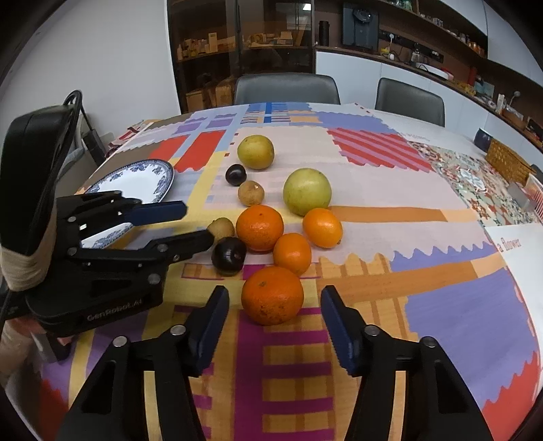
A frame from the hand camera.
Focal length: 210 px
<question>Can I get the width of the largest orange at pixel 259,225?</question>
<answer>about 3.7 cm</answer>
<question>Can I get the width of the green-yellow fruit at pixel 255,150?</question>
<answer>about 4.8 cm</answer>
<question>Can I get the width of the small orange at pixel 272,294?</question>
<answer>about 4.0 cm</answer>
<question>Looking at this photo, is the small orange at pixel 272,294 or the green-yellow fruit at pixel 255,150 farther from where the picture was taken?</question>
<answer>the green-yellow fruit</answer>
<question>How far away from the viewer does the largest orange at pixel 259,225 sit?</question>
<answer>about 16.3 cm</answer>
